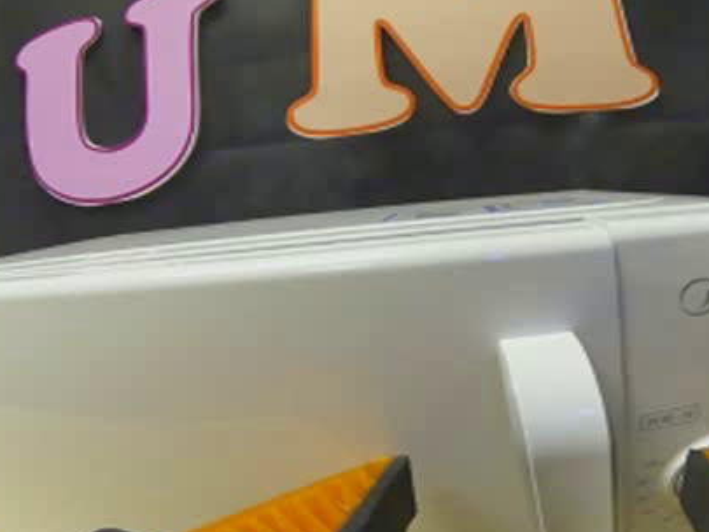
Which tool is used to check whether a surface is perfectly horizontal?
A spirit level.
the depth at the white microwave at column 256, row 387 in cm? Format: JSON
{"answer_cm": 15.4}
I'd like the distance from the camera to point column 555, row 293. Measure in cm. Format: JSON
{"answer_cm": 13.4}
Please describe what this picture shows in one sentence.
The picture shows the front of a white microwave before a dark backdrop decorated with large colourful letters, with orange and black gripper fingers at the lower edge.
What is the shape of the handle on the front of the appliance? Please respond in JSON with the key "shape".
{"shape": "curved vertical bar"}
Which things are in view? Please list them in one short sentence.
In view are a white microwave, a purple letter U, a peach letter M with an orange outline, a dark backdrop, and parts of an orange and black gripper.
